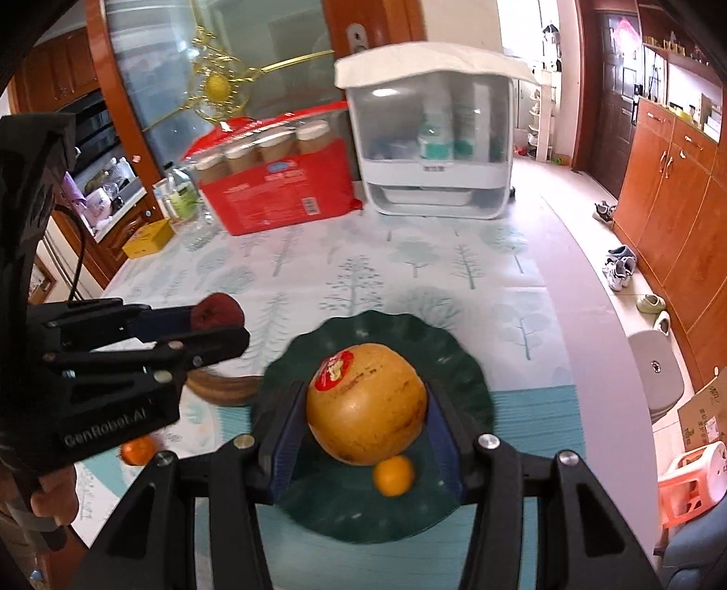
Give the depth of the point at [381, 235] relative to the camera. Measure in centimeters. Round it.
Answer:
47 cm
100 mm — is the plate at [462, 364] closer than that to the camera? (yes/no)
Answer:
no
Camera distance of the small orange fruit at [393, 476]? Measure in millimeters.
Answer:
196 mm
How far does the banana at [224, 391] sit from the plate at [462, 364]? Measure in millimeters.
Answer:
257 mm
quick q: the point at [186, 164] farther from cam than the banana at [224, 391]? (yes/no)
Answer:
yes
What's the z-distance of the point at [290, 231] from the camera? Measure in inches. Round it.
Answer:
21 in
